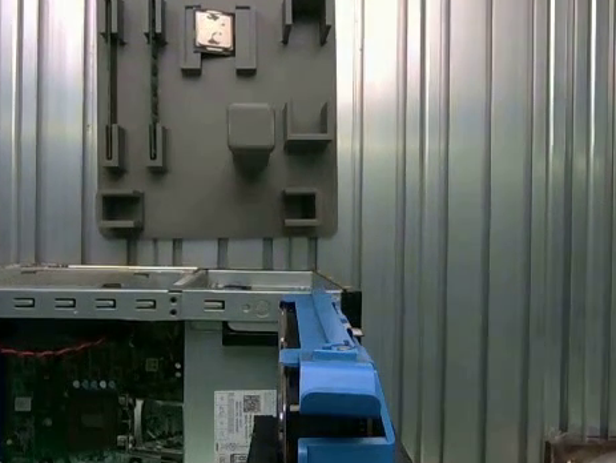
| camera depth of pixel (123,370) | 43.2 cm |
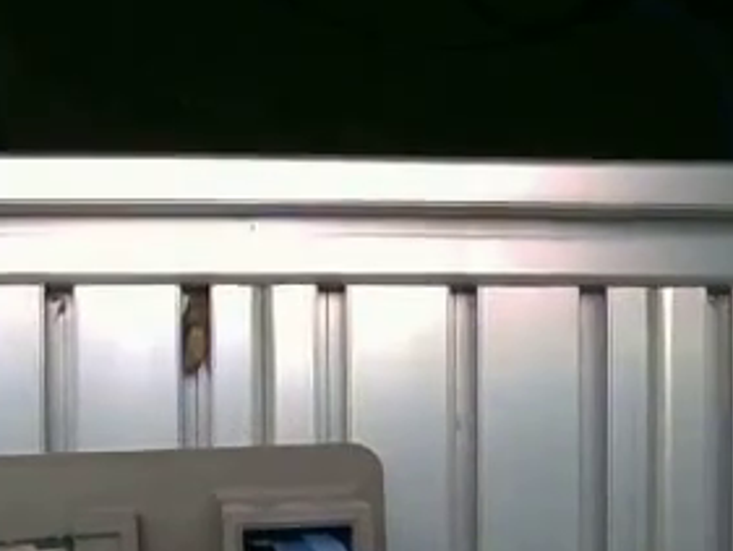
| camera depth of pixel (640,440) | 31.5 cm |
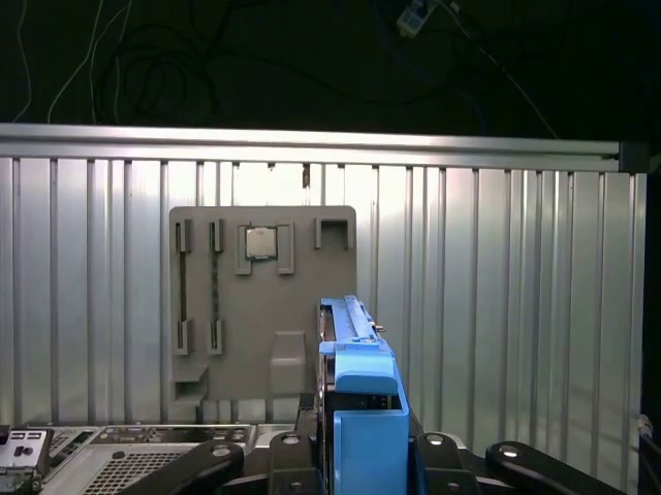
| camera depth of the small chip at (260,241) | 44.6 cm |
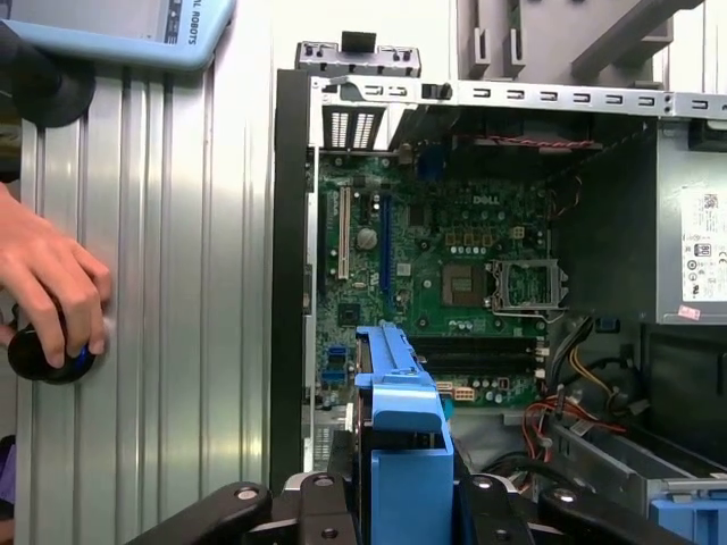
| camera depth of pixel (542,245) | 44.4 cm |
